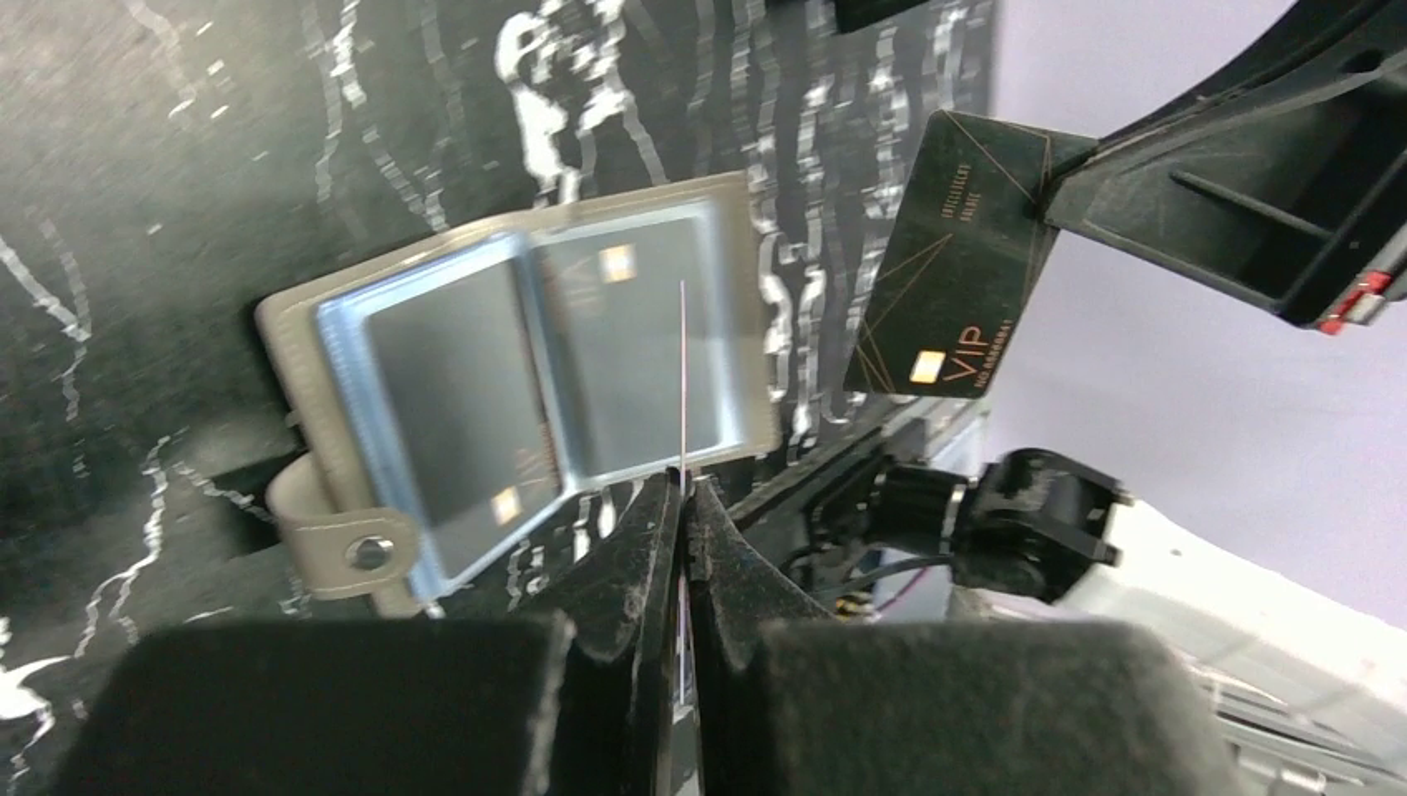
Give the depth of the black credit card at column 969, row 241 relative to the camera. 206 mm
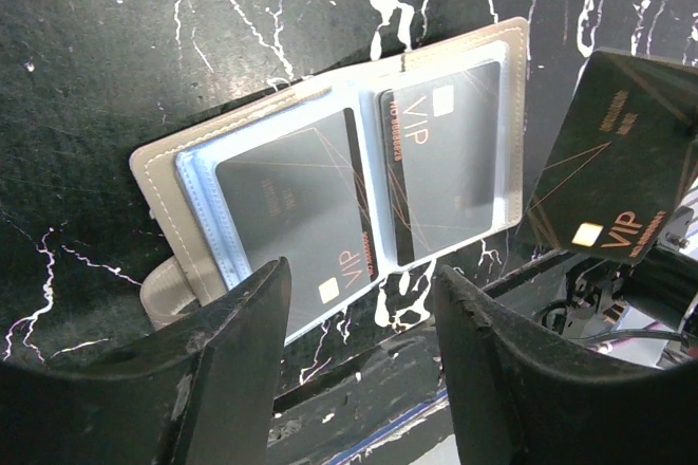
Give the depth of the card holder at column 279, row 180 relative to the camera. 157 mm
